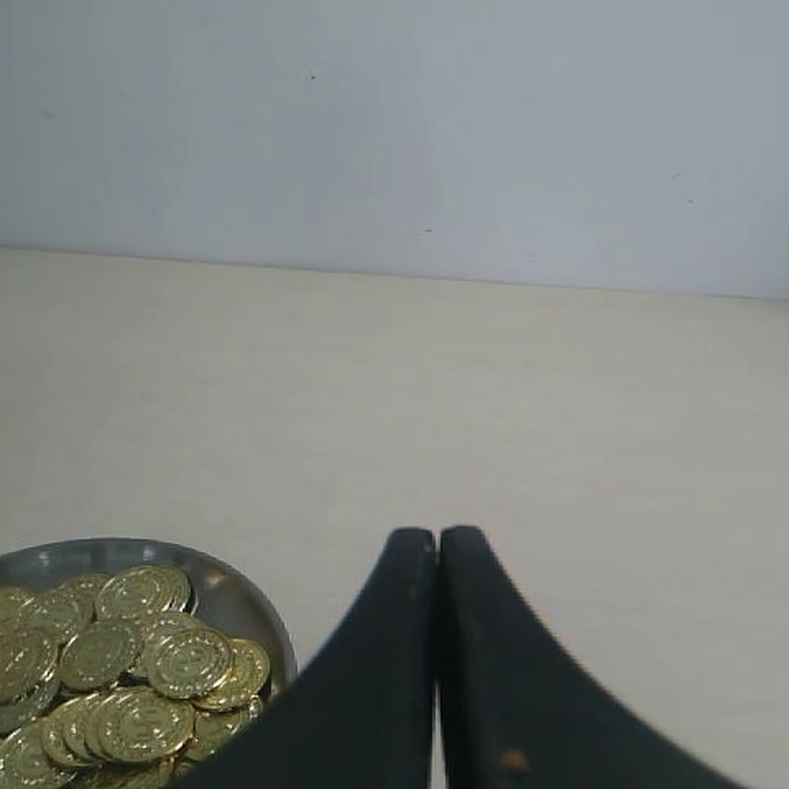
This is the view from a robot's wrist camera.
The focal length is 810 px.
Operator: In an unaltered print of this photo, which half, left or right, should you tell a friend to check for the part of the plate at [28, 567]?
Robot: Left.
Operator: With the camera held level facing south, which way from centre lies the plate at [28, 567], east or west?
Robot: East.
